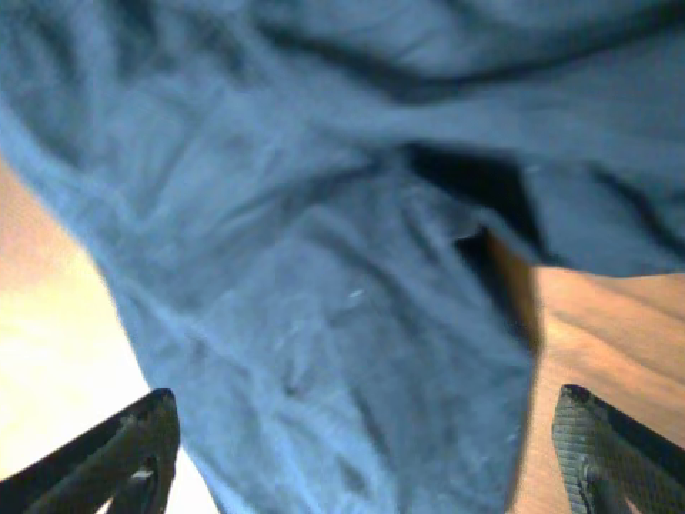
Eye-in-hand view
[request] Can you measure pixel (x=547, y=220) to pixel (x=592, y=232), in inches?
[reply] 0.9 in.
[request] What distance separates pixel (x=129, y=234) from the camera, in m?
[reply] 0.319 m.
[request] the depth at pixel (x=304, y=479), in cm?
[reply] 32.6 cm.
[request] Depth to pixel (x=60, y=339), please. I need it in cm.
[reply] 37.0 cm.
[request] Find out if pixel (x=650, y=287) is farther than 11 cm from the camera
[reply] Yes.
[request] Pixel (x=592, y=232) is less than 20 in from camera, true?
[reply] Yes.
